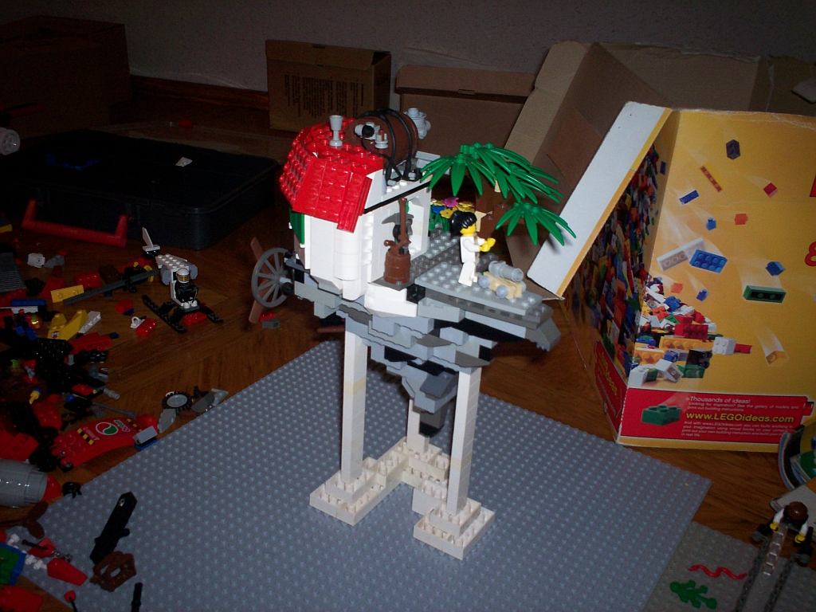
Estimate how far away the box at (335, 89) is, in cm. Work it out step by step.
Endpoints: (267, 85), (390, 85)
Actual size ≈ 23.1 cm
Apparent size = 390 - 267 = 123 px
Focal length ≈ 850 px
Distance = focal length × actual size / apparent size = 850 × 23.1 / 123 = 159.6 cm
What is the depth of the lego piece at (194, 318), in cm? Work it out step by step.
Endpoints: (182, 322), (205, 314)
Actual size ≈ 2.5 cm
Apparent size = √((205 - 182)² + (322 - 314)²) = 24 px
Distance = focal length × actual size / apparent size = 850 × 2.5 / 24 = 88.5 cm
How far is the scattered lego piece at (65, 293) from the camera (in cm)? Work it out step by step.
Endpoints: (51, 297), (83, 290)
Actual size ≈ 3.5 cm
Apparent size = √((83 - 51)² + (297 - 290)²) = 33 px
Distance = focal length × actual size / apparent size = 850 × 3.5 / 33 = 90.2 cm
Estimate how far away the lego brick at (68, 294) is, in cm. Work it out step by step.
Endpoints: (51, 296), (83, 289)
Actual size ≈ 3.5 cm
Apparent size = √((83 - 51)² + (296 - 289)²) = 33 px
Distance = focal length × actual size / apparent size = 850 × 3.5 / 33 = 90.2 cm
